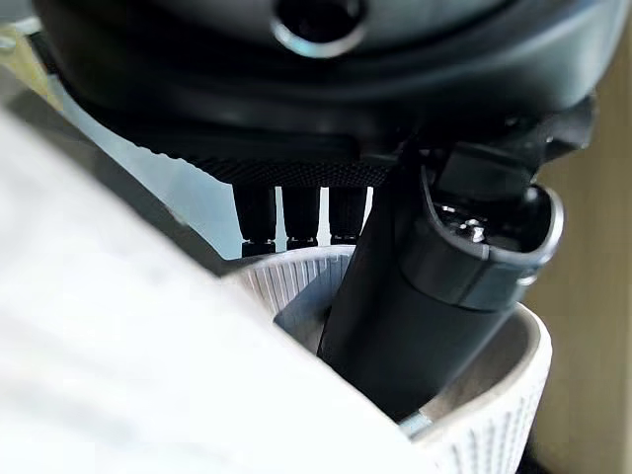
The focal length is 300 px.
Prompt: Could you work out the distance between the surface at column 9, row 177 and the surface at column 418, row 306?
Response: 95 mm

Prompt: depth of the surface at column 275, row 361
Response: 69 mm

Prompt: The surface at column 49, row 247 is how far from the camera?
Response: 61 mm

